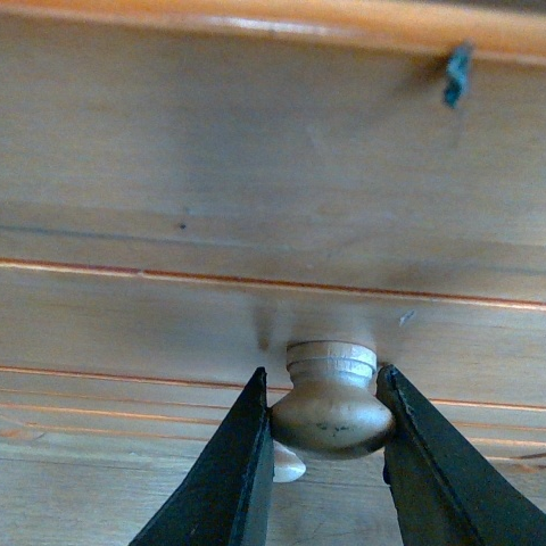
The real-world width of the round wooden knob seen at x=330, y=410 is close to 2 cm.
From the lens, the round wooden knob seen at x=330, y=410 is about 8 cm away.
